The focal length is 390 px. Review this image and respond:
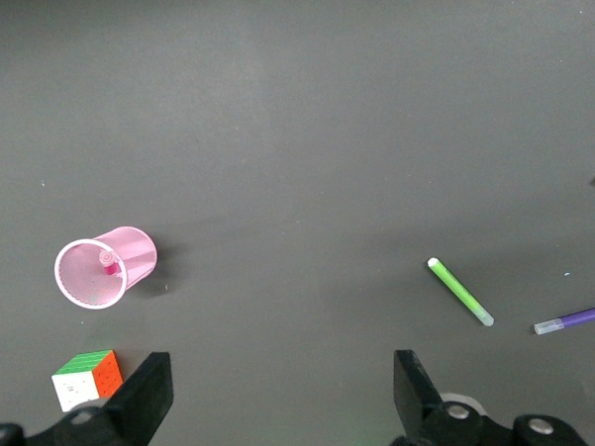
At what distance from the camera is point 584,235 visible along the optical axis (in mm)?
513

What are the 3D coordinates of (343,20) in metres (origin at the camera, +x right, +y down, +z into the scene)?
(0.057, -0.255, 0.482)

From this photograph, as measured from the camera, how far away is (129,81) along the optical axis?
0.515 m

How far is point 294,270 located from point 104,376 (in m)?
0.323

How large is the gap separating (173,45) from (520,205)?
507 millimetres

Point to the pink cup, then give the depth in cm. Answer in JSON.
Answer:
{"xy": [91, 271], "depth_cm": 52.8}

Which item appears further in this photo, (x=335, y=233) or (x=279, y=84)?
(x=335, y=233)

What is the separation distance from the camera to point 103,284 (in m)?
0.530

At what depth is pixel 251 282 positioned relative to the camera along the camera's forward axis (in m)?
0.562

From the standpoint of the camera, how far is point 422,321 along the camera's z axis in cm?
55.6

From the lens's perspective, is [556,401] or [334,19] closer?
[334,19]

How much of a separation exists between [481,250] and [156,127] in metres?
0.479

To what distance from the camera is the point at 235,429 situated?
2.016 feet

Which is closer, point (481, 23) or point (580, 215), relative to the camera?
point (481, 23)

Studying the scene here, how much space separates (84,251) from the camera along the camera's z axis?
19.77 inches

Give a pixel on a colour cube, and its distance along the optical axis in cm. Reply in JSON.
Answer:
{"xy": [87, 379], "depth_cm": 54.1}

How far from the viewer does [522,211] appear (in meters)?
0.513

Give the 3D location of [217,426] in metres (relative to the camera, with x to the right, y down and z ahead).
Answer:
(-0.130, 0.331, 0.615)
